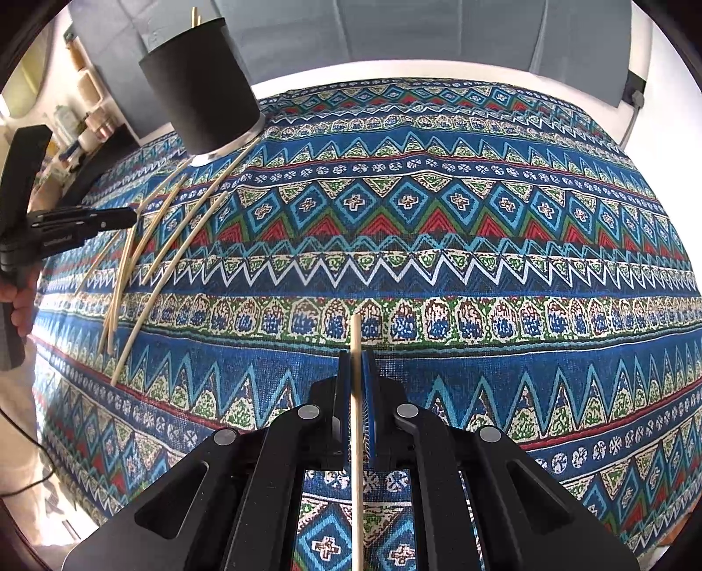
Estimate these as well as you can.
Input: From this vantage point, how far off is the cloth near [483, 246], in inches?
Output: approximately 5.9 in
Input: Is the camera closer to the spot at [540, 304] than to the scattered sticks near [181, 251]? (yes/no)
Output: yes
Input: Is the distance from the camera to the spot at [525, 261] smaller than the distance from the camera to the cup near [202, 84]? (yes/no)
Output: yes
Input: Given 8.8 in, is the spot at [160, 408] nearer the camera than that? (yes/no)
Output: yes
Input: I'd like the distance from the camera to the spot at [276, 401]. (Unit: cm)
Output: approximately 12.8 cm
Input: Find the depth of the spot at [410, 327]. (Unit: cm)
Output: approximately 13.6 cm
